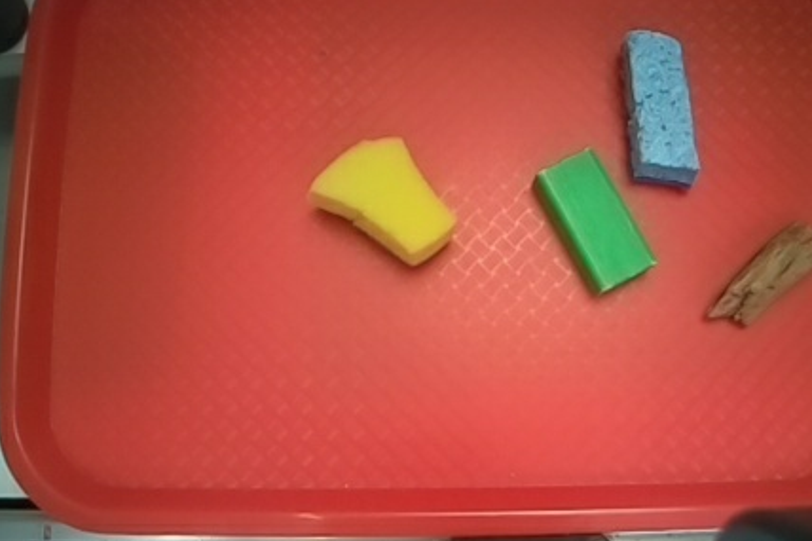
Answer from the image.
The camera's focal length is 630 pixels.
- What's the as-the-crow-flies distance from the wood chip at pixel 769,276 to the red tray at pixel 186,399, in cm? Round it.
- They're about 27 centimeters apart.
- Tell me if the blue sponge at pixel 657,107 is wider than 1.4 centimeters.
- yep
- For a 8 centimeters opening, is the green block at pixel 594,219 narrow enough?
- yep
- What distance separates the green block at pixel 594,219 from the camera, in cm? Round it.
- I'd estimate 28 centimeters.
